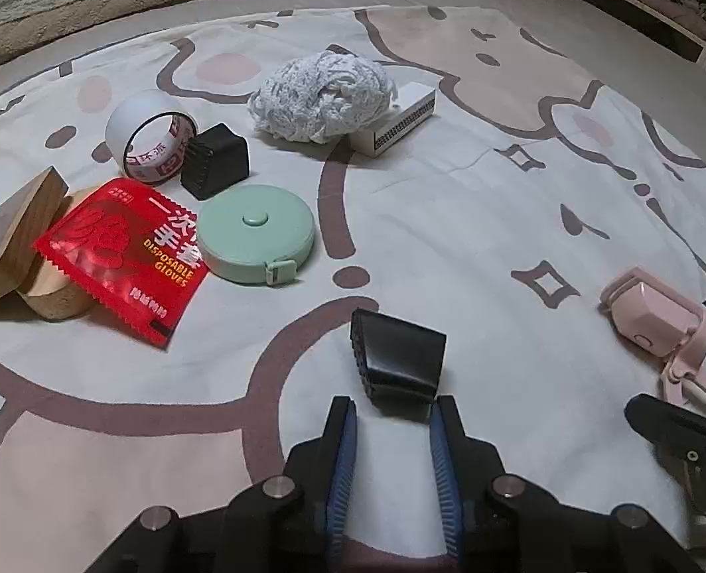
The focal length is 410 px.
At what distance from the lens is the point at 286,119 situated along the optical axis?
0.197 m

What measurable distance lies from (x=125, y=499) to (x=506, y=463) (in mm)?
121

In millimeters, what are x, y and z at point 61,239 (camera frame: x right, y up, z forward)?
(-106, 18, 120)

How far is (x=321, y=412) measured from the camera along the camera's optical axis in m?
0.122

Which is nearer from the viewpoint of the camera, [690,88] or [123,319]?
[123,319]

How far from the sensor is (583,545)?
57 mm

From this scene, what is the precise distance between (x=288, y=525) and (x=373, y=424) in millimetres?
55

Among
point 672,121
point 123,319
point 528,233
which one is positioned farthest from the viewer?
point 672,121

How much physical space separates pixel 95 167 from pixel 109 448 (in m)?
0.159

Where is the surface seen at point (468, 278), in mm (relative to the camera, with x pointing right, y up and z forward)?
(48, 4, 164)

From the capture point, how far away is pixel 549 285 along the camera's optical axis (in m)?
0.166

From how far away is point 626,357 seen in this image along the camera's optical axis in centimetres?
14.5

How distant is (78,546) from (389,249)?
0.533ft

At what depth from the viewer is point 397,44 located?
1.032 feet

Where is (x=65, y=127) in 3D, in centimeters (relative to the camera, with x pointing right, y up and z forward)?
(-19.7, 10.9, 21.0)

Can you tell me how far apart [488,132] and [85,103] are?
0.279 m

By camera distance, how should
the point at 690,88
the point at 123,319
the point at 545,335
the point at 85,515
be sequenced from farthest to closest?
the point at 690,88, the point at 545,335, the point at 123,319, the point at 85,515

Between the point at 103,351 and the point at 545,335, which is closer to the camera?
the point at 103,351

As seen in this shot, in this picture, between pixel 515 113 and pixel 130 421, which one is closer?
pixel 130 421

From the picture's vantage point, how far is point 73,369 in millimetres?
122

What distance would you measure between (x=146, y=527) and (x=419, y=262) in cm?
13.7

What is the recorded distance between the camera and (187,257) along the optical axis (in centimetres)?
15.5

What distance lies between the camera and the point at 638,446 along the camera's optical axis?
118 millimetres
